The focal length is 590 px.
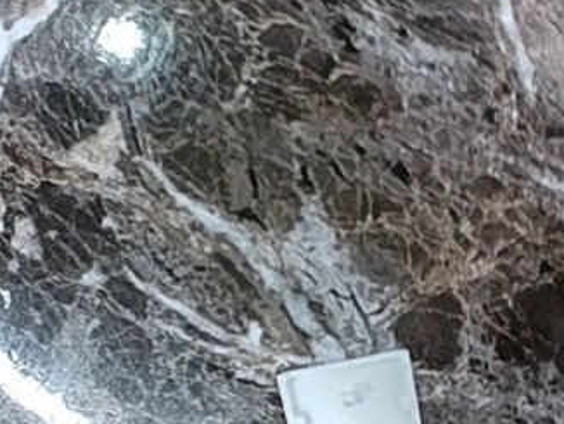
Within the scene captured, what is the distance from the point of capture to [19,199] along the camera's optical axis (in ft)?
0.439

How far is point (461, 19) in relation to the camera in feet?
0.403

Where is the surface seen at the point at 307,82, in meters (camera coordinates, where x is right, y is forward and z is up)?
(0.005, 0.127, 0.028)

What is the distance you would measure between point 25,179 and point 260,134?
5.8 centimetres

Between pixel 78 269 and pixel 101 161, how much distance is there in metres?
0.026

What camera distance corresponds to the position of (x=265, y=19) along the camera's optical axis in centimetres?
12.7

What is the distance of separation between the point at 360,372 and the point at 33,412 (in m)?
0.082

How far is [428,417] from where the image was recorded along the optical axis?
0.414 feet

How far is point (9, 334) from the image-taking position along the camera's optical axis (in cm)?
13.5

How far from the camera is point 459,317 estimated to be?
125mm

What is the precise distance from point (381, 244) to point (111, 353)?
2.64 inches

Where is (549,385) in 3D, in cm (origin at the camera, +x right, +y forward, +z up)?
(6.2, 12.3, -4.0)

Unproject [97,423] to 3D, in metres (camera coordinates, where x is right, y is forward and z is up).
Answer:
(-0.045, 0.134, -0.051)

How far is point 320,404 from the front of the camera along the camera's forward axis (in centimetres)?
12.6

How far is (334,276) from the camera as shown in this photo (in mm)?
127

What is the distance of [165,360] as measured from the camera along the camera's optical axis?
0.132 m

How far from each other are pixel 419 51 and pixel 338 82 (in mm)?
19

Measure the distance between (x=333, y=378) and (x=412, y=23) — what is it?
8.0cm
